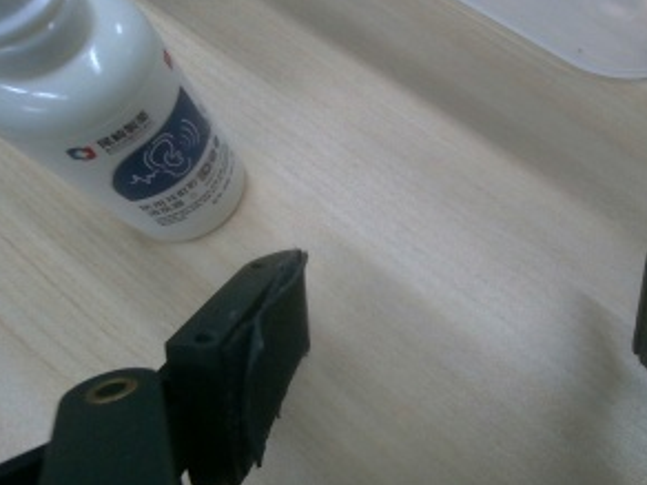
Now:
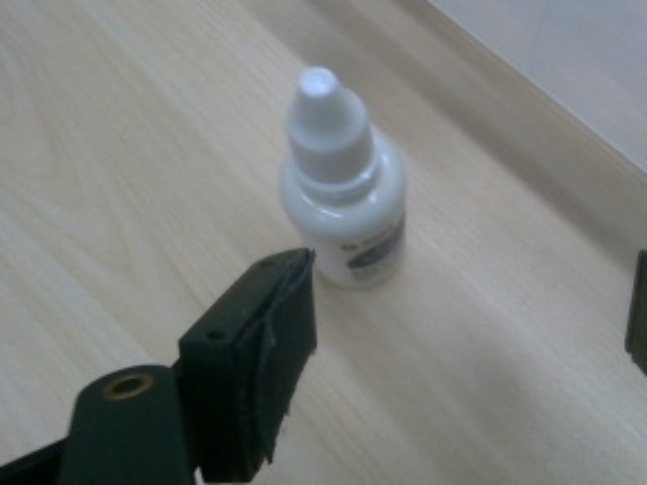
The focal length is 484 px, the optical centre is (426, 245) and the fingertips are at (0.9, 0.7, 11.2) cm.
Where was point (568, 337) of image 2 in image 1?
[468, 265]
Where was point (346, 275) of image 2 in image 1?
[141, 215]
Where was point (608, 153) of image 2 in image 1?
[505, 38]
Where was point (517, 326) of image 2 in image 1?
[399, 260]
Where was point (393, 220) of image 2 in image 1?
[144, 104]
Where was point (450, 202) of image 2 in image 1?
[308, 119]
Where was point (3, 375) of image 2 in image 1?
out of view
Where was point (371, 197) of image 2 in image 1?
[90, 60]
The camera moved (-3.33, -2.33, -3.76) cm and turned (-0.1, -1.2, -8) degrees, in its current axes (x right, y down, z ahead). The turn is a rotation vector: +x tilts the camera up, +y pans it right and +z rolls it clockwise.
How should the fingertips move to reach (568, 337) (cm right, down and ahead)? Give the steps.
Same point in image 1: (468, 265)
Lens distortion: small
Without the rotation = (468, 265) rotated by (0.1, 1.2, 8) degrees = (475, 271)
Disparity in x = 475 - 568 = -93 px
Pixels from centre = 475 - 426 = 49 px
Depth = (focal length * move right - pixels from centre * move ahead) / disparity = (484 * (-3.33) - 49 * (-3.76)) / (-93) = (-1611.72 - (-184.24)) / (-93) = -1427.48 / (-93) = 15.3 cm
Right of the camera = (x - centre x) * depth / focal length = (568 - 426) * 15.3 / 484 = 4.5 cm
Down from the camera = (y - centre y) * depth / focal length = (337 - 245) * 15.3 / 484 = 2.9 cm
From the fingertips = (right, down, depth) - fingertips = (4.5, 2.9, 15.3) - (0.9, 0.7, 11.2) = (3.6, 2.2, 4.1) cm
Between the fingers? no
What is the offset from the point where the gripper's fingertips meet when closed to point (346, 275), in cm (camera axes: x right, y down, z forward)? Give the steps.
Same point in image 1: (141, 215)
Lens distortion: small
Without the rotation = (141, 215) rotated by (0.1, 1.2, 8) degrees = (161, 176)
Disparity in x = 161 - 346 = -185 px
Pixels from centre = 161 - 426 = -265 px
Depth = (focal length * move right - pixels from centre * move ahead) / disparity = (484 * (-3.33) - (-265) * (-3.76)) / (-185) = (-1611.72 - 996.4) / (-185) = -2608.12 / (-185) = 14.1 cm
Right of the camera = (x - centre x) * depth / focal length = (346 - 426) * 14.1 / 484 = -2.3 cm
Down from the camera = (y - centre y) * depth / focal length = (275 - 245) * 14.1 / 484 = 0.9 cm
From the fingertips = (right, down, depth) - fingertips = (-2.3, 0.9, 14.1) - (0.9, 0.7, 11.2) = (-3.2, 0.2, 2.9) cm
Between the fingers? no
